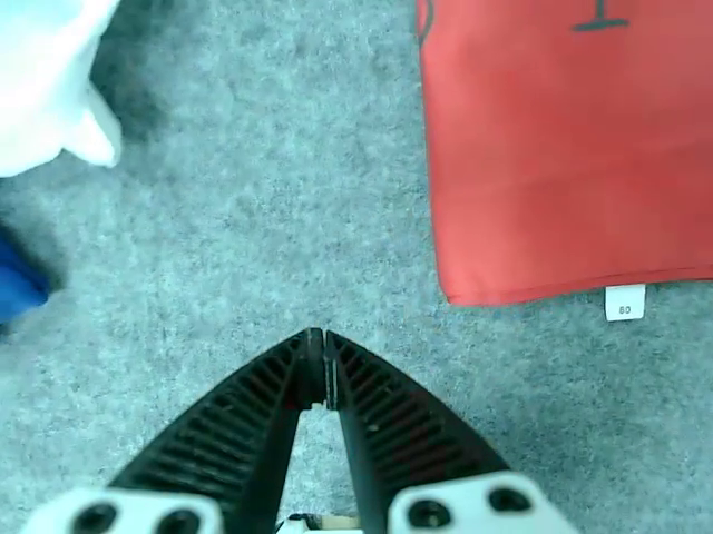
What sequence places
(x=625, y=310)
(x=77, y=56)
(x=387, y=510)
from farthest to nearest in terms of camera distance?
(x=625, y=310) > (x=77, y=56) > (x=387, y=510)

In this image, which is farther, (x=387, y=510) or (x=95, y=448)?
(x=95, y=448)

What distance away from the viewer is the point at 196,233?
8.29 inches

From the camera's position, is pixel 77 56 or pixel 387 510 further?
pixel 77 56

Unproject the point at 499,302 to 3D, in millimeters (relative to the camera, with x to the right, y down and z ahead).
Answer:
(62, 16, 202)

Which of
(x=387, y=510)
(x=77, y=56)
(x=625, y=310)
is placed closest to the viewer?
(x=387, y=510)

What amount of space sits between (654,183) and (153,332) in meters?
0.211

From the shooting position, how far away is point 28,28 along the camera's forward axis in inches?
6.60

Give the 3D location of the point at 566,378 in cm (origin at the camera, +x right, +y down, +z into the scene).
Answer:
(9.9, 5.2, 22.6)

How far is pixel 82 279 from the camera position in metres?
0.217

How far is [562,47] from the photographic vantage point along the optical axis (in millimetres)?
180

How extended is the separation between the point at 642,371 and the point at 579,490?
6.4cm

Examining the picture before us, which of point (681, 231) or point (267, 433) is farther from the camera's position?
point (681, 231)

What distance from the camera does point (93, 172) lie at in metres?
0.205

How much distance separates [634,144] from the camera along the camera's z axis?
18.7 centimetres

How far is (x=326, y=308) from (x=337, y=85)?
0.091m

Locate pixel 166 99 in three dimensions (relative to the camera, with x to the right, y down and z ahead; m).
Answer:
(-0.068, -0.063, 0.197)

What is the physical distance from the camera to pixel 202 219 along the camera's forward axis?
0.209 metres

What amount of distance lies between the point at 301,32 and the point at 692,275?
0.177m

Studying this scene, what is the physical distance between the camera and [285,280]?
21.6cm

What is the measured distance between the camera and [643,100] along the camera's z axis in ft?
0.604

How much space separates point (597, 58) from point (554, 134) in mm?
29

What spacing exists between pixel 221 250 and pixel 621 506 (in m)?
0.222
